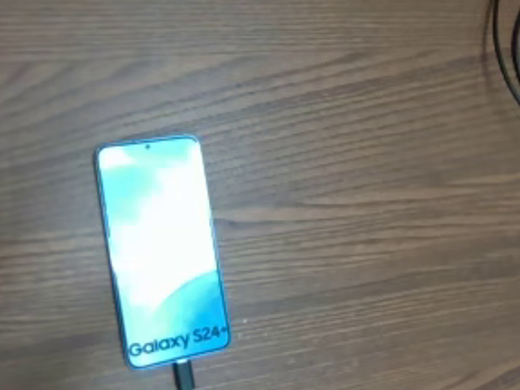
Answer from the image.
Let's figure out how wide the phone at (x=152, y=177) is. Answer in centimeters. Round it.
8cm, roughly.
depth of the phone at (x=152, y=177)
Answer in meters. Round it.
Around 0.42m.
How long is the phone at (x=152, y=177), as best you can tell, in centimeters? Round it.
Approximately 16cm.
